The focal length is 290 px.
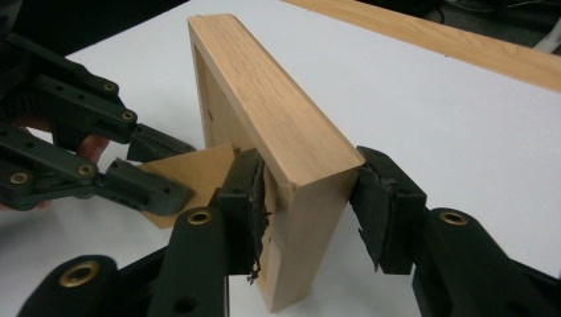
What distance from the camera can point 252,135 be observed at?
3.73 inches

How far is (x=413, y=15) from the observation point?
1.44 meters

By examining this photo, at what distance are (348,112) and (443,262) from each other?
0.721 feet

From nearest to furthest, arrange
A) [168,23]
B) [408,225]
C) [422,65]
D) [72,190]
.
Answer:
[408,225] < [72,190] < [422,65] < [168,23]

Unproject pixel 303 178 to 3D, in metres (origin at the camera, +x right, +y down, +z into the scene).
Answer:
(0.006, 0.006, 0.077)

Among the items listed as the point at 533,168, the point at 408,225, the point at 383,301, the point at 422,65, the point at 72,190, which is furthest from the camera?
the point at 422,65

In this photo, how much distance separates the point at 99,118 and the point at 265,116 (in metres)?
0.11

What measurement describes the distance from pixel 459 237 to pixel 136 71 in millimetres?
388

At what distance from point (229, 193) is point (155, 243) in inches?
6.41

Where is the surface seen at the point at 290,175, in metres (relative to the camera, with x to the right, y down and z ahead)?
(0.003, 0.005, 0.078)

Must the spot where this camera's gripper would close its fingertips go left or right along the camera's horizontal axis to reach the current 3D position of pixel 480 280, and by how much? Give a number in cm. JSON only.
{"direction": "right", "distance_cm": 2.6}

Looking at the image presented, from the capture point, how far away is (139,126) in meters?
0.16

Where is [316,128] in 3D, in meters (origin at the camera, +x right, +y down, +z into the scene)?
(0.012, -0.009, 0.091)

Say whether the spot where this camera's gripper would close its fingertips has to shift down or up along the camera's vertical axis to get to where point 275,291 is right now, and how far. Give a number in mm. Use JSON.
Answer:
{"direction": "down", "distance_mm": 55}

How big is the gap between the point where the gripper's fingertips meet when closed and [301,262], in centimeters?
3.4

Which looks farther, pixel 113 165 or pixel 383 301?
pixel 383 301

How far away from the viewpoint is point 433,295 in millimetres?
64

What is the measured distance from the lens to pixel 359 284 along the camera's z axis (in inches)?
6.75

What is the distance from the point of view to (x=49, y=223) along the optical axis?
0.23m

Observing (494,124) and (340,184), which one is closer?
(340,184)

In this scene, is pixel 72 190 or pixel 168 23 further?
pixel 168 23

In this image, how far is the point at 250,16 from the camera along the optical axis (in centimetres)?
41.6

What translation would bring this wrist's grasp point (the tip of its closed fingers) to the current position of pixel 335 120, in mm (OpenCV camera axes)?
(41, -40, 149)

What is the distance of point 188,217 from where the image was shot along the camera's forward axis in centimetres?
6.8

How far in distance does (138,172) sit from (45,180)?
0.04 meters

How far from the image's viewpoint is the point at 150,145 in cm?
15.8

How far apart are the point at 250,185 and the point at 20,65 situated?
0.466 ft
